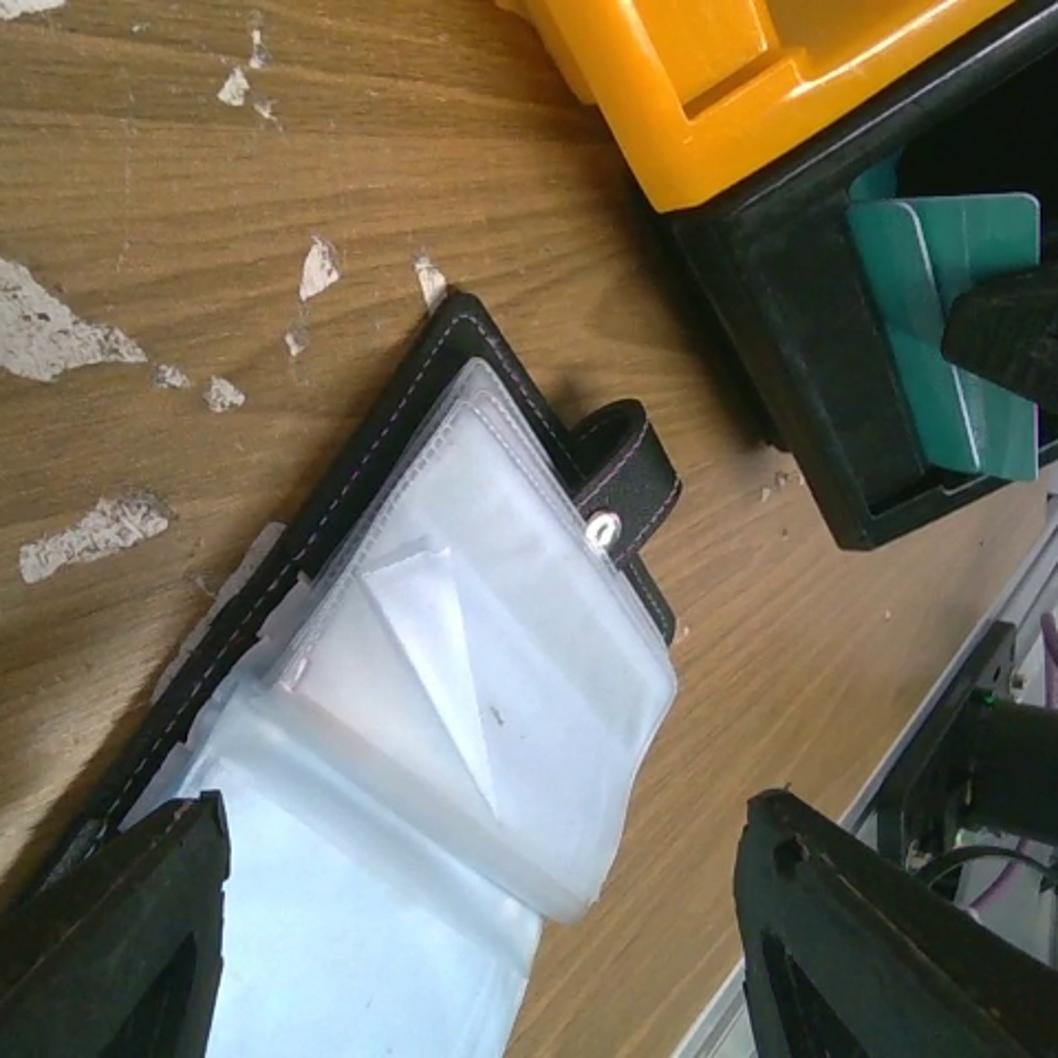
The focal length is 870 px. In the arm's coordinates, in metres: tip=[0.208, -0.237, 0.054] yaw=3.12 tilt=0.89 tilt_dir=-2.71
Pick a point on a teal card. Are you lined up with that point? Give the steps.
Teal card: at (889, 236)
Where the gripper would land if lowered vertically: (277, 768)
Offset right in the picture ≈ 0.116 m
Offset up in the picture ≈ 0.085 m
Picture right, in the arm's axes = (cos(yaw), sin(yaw)) = (cos(3.12), sin(3.12)) = (-1.000, 0.022)
Picture up, in the arm's axes = (-sin(yaw), cos(yaw)) = (-0.022, -1.000)
Move = offset right × picture right + offset up × picture up = 0.116 × (-1.000, 0.022) + 0.085 × (-0.022, -1.000) = (-0.118, -0.082) m
Goal = tip + move = (0.208, -0.237) + (-0.118, -0.082) = (0.090, -0.319) m
Length of the move = √((-0.118)² + (-0.082)²) = 0.144 m
Lined up (within 0.02 m)? 0.144 ≥ 0.02, so no
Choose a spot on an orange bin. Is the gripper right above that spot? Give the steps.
Orange bin: at (704, 87)
Where the gripper would land if lowered vertically: (277, 768)
Offset right in the picture ≈ 0.060 m
Offset up in the picture ≈ 0.099 m
Picture right, in the arm's axes = (cos(yaw), sin(yaw)) = (cos(3.12), sin(3.12)) = (-1.000, 0.022)
Picture up, in the arm's axes = (-sin(yaw), cos(yaw)) = (-0.022, -1.000)
Move = offset right × picture right + offset up × picture up = 0.060 × (-1.000, 0.022) + 0.099 × (-0.022, -1.000) = (-0.062, -0.098) m
Goal = tip + move = (0.208, -0.237) + (-0.062, -0.098) = (0.146, -0.335) m
Length of the move = √((-0.062)² + (-0.098)²) = 0.116 m
Lined up (within 0.02 m)? 0.116 ≥ 0.02, so no
